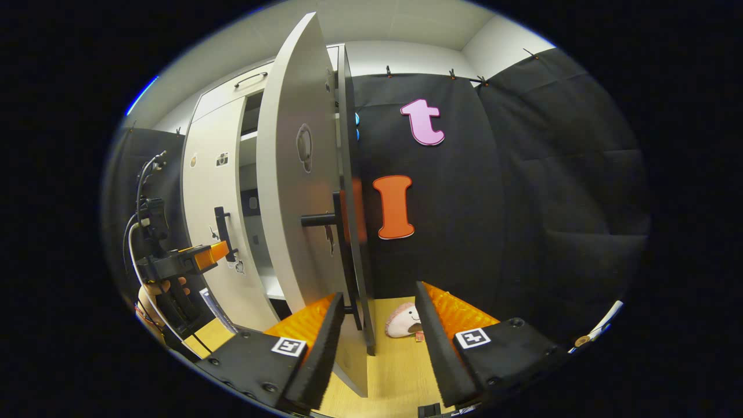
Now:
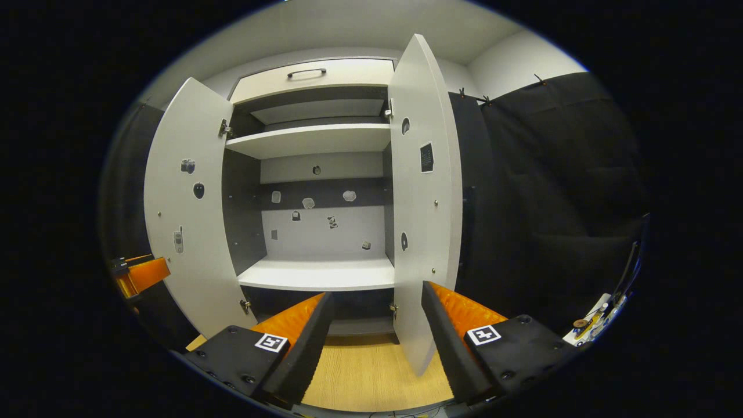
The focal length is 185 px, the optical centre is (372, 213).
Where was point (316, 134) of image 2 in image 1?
hidden
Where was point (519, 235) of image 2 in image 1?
[530, 233]
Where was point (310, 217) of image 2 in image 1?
hidden
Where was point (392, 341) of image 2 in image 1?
[372, 352]
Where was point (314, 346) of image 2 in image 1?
on the gripper
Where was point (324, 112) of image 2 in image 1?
hidden
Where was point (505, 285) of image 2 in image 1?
[516, 288]
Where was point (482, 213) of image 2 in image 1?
[486, 208]
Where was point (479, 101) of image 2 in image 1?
[474, 82]
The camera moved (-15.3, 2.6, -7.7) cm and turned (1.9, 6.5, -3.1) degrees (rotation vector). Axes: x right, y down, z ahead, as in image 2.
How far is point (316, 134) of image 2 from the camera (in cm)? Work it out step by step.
Same point in image 1: hidden, so can't triangulate
Estimated depth ≈ 44.0 cm
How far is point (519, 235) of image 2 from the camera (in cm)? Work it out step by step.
Same point in image 1: (530, 233)
Lens distortion: too large to triangulate
Estimated depth ≈ 80.3 cm
